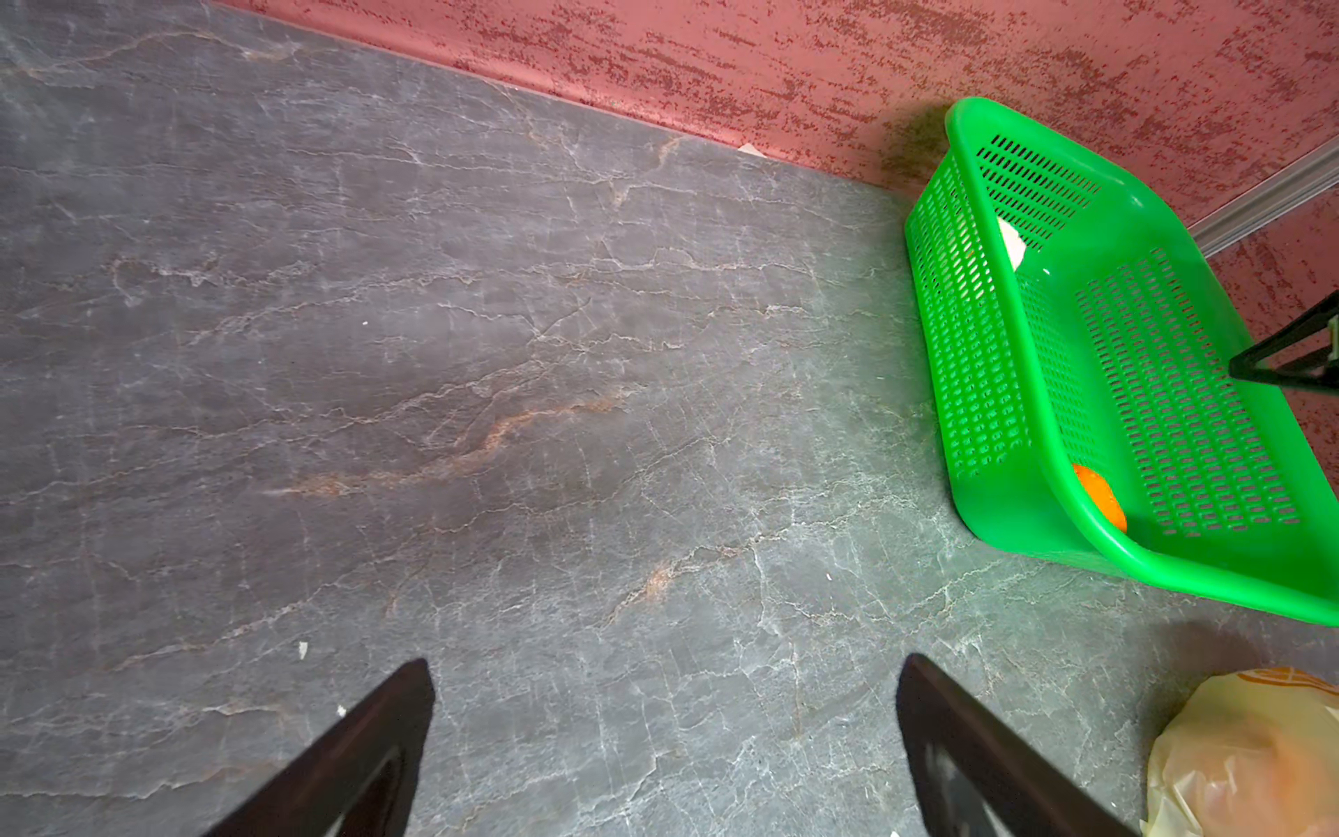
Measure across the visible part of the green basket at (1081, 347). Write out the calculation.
True size ≈ 33.1 cm
Opposite edges: (949, 140), (1197, 594)
Size in the image = √((1197 - 949)² + (594 - 140)²) = 517 px
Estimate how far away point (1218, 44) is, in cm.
40.6
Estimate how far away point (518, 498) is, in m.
0.245
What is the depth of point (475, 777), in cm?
19.5
